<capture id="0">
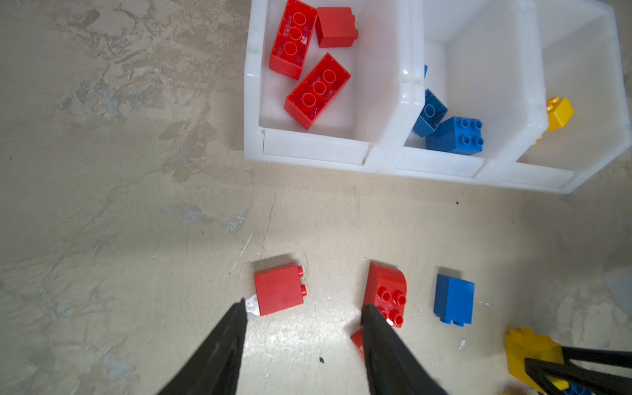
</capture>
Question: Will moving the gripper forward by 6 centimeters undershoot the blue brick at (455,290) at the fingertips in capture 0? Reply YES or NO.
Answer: YES

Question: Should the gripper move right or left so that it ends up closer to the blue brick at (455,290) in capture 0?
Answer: right

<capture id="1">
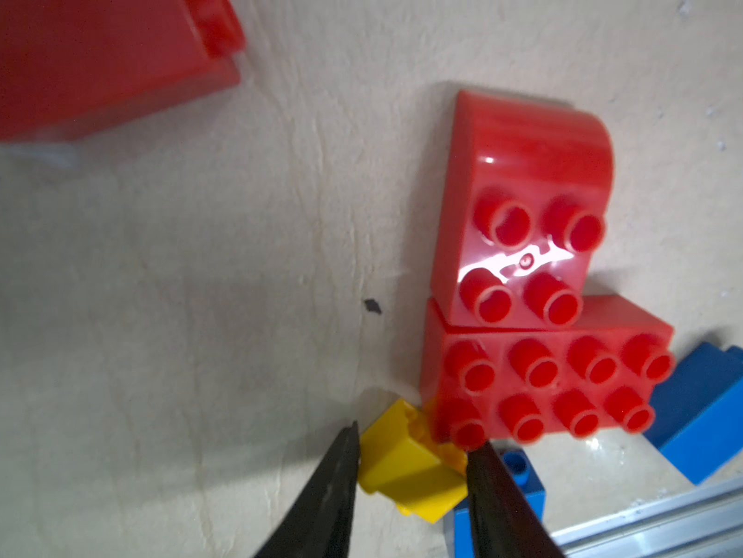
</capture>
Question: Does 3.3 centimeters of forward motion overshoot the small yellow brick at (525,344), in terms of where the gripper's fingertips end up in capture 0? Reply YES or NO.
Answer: NO

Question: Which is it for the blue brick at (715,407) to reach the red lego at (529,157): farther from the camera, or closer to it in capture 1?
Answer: closer

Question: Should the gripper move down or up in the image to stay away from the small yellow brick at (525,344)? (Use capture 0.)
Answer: up

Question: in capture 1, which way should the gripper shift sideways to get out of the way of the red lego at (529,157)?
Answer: left

